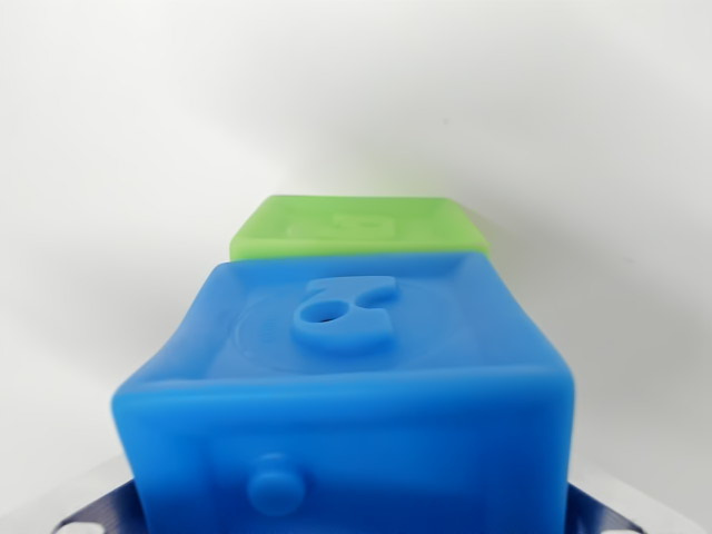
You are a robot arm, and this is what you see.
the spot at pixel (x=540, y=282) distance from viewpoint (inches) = 7.3
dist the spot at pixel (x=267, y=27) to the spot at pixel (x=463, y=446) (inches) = 5.4
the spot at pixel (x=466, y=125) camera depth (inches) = 6.7
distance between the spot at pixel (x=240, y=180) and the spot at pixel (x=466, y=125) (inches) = 2.8
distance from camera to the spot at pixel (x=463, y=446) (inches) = 2.9
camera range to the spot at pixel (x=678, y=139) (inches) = 6.8
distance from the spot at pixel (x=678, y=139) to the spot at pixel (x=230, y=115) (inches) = 5.3
